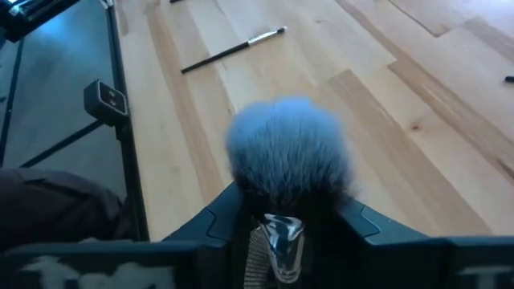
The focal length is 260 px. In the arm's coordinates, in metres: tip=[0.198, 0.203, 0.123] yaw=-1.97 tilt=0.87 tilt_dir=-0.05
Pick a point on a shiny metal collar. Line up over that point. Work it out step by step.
Shiny metal collar: at (273, 233)
Spot straight below the gripper: (280, 187)
Gap right in the picture ~ 0.004 m
Gap up in the picture ~ -0.022 m
Picture right, in the arm's axes = (cos(yaw), sin(yaw)) = (cos(-1.97), sin(-1.97)) = (-0.389, -0.921)
Picture up, in the arm's axes = (-sin(yaw), cos(yaw)) = (0.921, -0.389)
Move = gap right * picture right + gap up * picture up = 0.004 * (-0.389, -0.921) + (-0.022) * (0.921, -0.389) = (-0.022, 0.005) m
Target = tip + move = (0.198, 0.203) + (-0.022, 0.005) = (0.176, 0.208) m
Length of the move = sqrt((-0.022)**2 + 0.005**2) = 0.023 m
Lined up before the move (within 0.02 m)? 0.023 >= 0.02, so no
